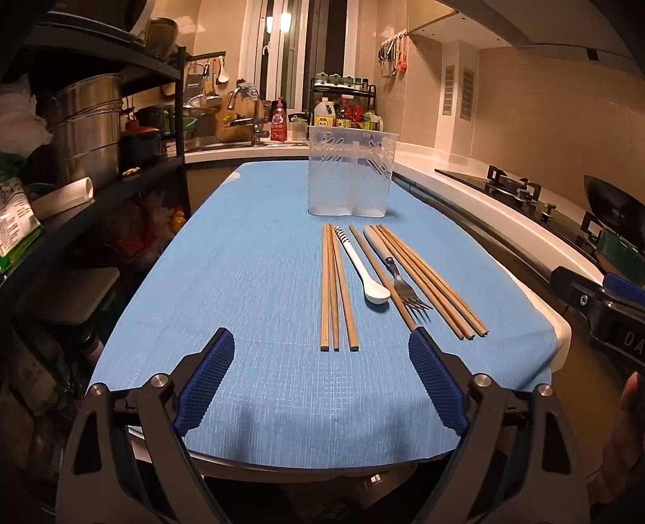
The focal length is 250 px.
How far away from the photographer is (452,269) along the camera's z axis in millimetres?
295

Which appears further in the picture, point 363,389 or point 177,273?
point 177,273

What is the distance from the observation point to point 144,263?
68.6 centimetres

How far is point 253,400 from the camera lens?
141mm

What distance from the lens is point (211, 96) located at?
3.753 ft

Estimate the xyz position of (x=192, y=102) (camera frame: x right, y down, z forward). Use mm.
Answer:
(-795, -969, 1118)

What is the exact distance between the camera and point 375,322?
0.697 ft

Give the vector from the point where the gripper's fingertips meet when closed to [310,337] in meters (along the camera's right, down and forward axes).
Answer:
(-0.010, 0.026, 0.063)

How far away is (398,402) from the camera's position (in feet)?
0.472

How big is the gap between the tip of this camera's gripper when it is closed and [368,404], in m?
0.067

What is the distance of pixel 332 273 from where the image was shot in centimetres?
27.0

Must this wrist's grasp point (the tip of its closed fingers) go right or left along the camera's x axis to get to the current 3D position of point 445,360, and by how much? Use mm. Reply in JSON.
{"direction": "right", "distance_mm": 47}

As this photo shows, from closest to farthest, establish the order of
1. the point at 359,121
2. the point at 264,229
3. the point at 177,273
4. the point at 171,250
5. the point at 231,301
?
the point at 231,301, the point at 177,273, the point at 171,250, the point at 264,229, the point at 359,121

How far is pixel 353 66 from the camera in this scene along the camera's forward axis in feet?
4.255

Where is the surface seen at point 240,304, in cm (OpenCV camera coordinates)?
(-7.8, 4.0, 22.1)

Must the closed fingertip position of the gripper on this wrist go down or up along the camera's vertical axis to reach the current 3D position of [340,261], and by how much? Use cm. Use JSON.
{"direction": "up", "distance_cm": 3.6}

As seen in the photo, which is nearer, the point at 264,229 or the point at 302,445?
the point at 302,445

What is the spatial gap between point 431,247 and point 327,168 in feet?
0.685

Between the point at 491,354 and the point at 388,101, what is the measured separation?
4.683ft

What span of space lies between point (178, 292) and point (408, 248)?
0.957 feet

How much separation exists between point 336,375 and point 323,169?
32.9 centimetres

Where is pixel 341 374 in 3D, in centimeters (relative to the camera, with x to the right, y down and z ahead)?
(1.3, 8.0, 16.4)

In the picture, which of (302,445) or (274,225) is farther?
(274,225)

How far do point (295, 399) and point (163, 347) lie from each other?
11.6 centimetres

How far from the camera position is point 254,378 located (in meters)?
0.156

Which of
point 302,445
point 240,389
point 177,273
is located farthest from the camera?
point 177,273

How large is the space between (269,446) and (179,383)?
84 millimetres
